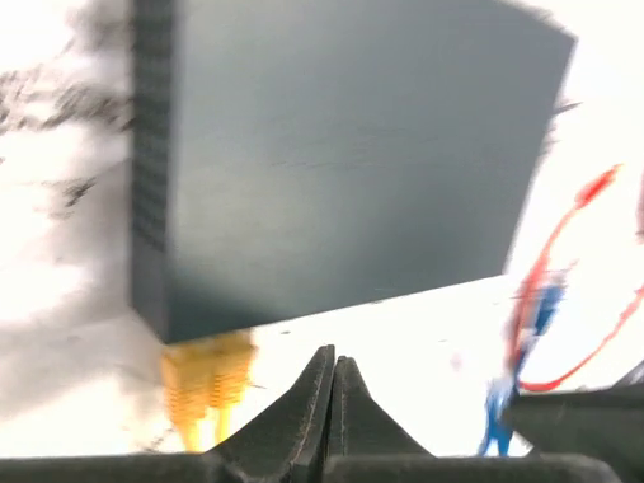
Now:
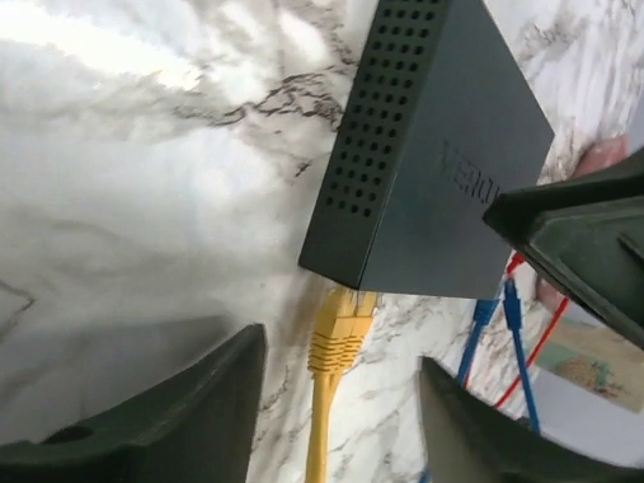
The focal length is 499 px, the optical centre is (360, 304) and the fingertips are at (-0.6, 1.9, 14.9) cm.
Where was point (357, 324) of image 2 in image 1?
[222, 362]
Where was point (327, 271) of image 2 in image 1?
[150, 319]
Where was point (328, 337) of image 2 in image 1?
[171, 387]
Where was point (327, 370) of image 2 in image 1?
[184, 421]
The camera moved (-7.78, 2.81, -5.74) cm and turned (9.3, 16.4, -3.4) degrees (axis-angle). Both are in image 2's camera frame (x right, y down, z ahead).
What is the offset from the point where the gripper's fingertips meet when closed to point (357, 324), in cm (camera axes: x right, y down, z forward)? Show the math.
Same point in image 1: (222, 362)
Lens distortion: small
Without the rotation = (222, 362) rotated by (-9.3, -16.4, 3.4) degrees = (35, 447)
Disparity in x = 35 - 357 = -322 px
Pixels from centre = 35 - 360 = -325 px
Depth = (focal length * move right - pixels from centre * move ahead) / disparity = (499 * (-7.78) - (-325) * (-5.74)) / (-322) = (-3882.22 - 1865.5) / (-322) = -5747.72 / (-322) = 17.9 cm
Right of the camera = (x - centre x) * depth / focal length = (357 - 360) * 17.9 / 499 = -0.1 cm
Down from the camera = (y - centre y) * depth / focal length = (324 - 304) * 17.9 / 499 = 0.7 cm
From the fingertips = (right, down, depth) - fingertips = (-0.1, 0.7, 17.9) - (-0.6, 1.9, 14.9) = (0.5, -1.2, 3.0) cm
Is that point where the fingertips would close? no
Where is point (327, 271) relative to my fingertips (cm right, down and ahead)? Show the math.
Same point in image 1: (150, 319)
Lens distortion: small
Without the rotation = (150, 319) rotated by (-9.3, -16.4, 3.4) degrees = (-57, 392)
Disparity in x = -57 - 327 = -384 px
Pixels from centre = -57 - 360 = -417 px
Depth = (focal length * move right - pixels from centre * move ahead) / disparity = (499 * (-7.78) - (-417) * (-5.74)) / (-384) = (-3882.22 - 2393.58) / (-384) = -6275.8 / (-384) = 16.3 cm
Right of the camera = (x - centre x) * depth / focal length = (327 - 360) * 16.3 / 499 = -1.1 cm
Down from the camera = (y - centre y) * depth / focal length = (271 - 304) * 16.3 / 499 = -1.1 cm
From the fingertips = (right, down, depth) - fingertips = (-1.1, -1.1, 16.3) - (-0.6, 1.9, 14.9) = (-0.5, -3.0, 1.4) cm
Is that point where the fingertips would close? no
